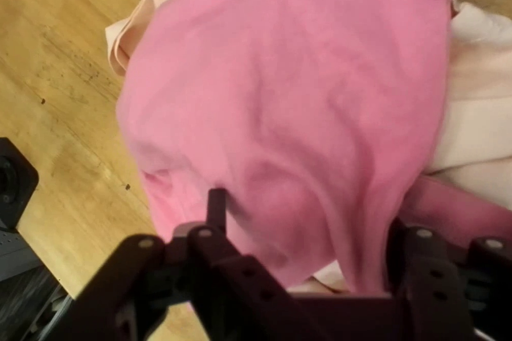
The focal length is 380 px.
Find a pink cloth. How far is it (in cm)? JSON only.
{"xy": [284, 109], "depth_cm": 14.9}
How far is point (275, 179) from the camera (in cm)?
14.8
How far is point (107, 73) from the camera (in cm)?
35.8
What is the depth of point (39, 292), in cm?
147.9
